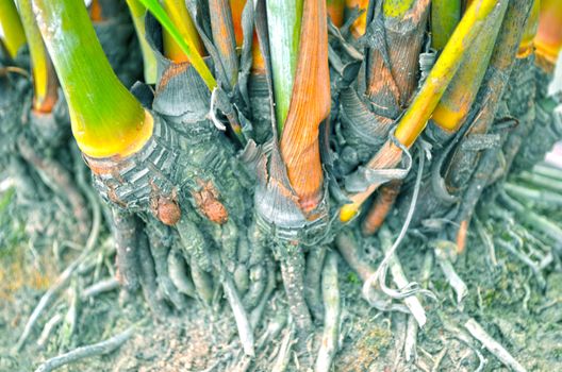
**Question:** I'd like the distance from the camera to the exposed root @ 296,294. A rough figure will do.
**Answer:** 911 mm from the camera.

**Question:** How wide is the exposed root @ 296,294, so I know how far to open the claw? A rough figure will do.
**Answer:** About 17 mm, judging by the image.

